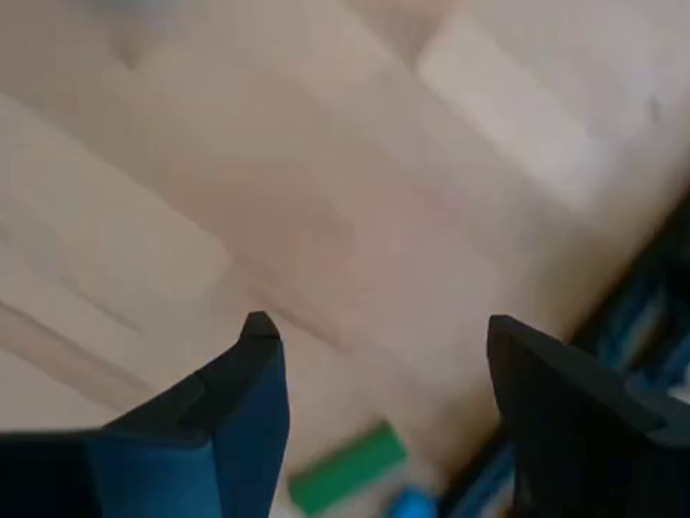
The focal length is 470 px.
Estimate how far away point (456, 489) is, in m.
0.316
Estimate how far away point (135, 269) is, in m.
0.268
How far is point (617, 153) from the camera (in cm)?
28.2
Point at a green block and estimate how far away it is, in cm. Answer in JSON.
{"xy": [365, 459], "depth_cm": 30.1}
